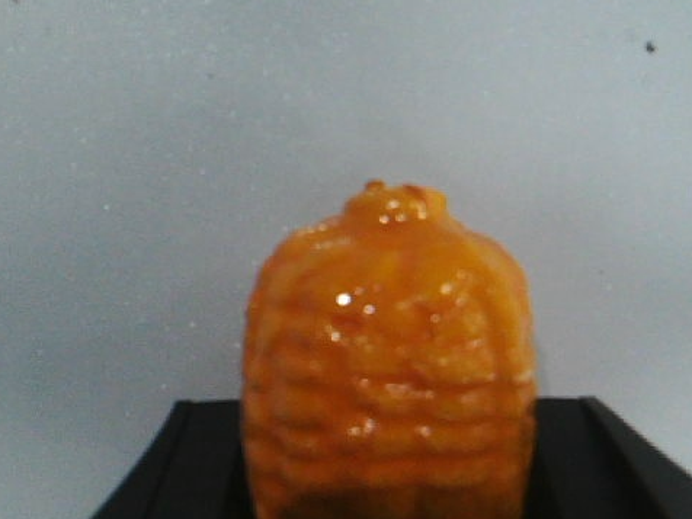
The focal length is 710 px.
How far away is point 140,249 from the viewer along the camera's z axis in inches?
5.29

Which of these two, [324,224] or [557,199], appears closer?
[324,224]

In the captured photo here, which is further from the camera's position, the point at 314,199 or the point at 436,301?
the point at 314,199

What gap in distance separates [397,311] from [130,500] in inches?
1.59

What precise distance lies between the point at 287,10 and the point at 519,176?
51 millimetres

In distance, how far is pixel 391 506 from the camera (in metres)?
0.088

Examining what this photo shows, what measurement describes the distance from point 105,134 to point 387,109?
0.051m

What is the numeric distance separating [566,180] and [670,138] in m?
0.020

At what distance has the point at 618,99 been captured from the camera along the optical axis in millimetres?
126

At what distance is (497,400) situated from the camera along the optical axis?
0.091 meters

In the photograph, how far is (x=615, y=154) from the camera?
0.417 feet

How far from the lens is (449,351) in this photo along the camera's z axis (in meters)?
0.089

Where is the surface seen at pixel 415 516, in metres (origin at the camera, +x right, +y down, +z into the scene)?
(0.009, 0.032, 0.088)

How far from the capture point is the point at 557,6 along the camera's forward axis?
12.5 cm

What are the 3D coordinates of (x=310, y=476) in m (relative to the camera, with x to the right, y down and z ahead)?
(-0.004, 0.027, 0.090)

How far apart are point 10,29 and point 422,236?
87 millimetres

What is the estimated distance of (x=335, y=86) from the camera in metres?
0.129

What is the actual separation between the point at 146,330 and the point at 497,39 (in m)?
0.083

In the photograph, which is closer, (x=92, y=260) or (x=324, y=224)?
(x=324, y=224)

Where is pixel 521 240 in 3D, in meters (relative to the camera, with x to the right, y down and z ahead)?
(0.032, -0.003, 0.130)

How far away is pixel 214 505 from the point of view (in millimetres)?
89
